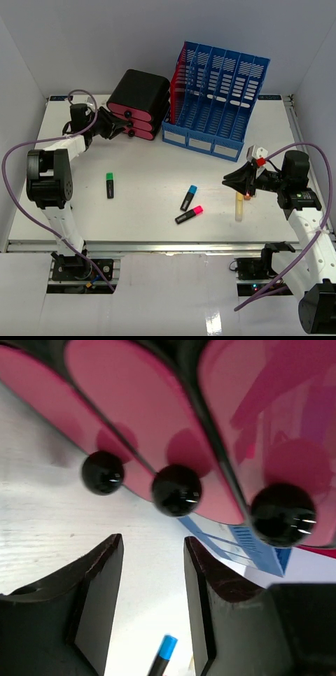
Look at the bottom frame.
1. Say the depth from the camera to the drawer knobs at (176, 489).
~13.5 cm
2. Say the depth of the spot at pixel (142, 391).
~10.5 cm
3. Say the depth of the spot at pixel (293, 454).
~10.3 cm
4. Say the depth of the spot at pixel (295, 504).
~11.4 cm
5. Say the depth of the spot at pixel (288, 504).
~11.4 cm
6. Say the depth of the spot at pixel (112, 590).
~12.1 cm
